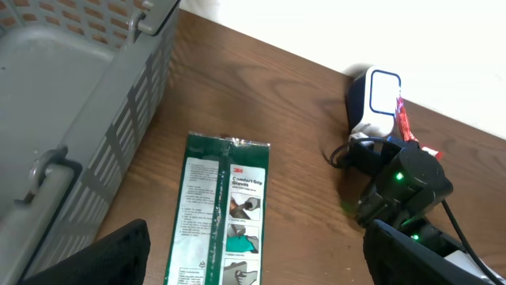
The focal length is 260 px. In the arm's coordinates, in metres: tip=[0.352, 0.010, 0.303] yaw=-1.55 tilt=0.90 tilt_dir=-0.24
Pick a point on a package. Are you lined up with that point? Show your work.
Package: at (215, 257)
Going straight down, the gripper lands at: (186, 247)
Error right in the picture ≈ 0.043 m
Error up in the picture ≈ -0.013 m
Picture right, in the arm's axes = (cos(yaw), sin(yaw)) = (cos(-1.55), sin(-1.55)) = (0.021, -1.000)
Picture up, in the arm's axes = (-sin(yaw), cos(yaw)) = (1.000, 0.021)
Move = error right × picture right + error up × picture up = 0.043 × (0.021, -1.000) + (-0.013) × (1.000, 0.021) = (-0.012, -0.043) m
Target = tip + move = (0.352, 0.010) + (-0.012, -0.043) = (0.340, -0.033) m
Distance to move = √((-0.012)² + (-0.043)²) = 0.045 m
Lined up (within 0.02 m)? 0.045 ≥ 0.02, so no
